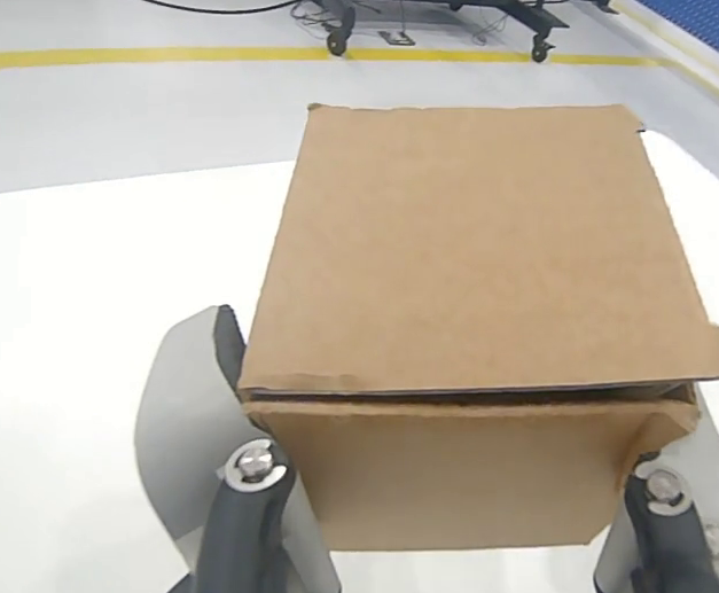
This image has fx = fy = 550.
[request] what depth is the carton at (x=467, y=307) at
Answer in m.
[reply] 0.097 meters
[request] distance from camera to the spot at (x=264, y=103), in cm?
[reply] 170.7 centimeters
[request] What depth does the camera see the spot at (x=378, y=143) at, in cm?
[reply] 12.9 centimeters
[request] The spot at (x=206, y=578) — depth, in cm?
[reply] 7.1 centimeters
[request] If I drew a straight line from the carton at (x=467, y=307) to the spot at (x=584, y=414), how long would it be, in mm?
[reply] 28 millimeters
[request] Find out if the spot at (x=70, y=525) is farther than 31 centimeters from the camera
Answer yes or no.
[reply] no
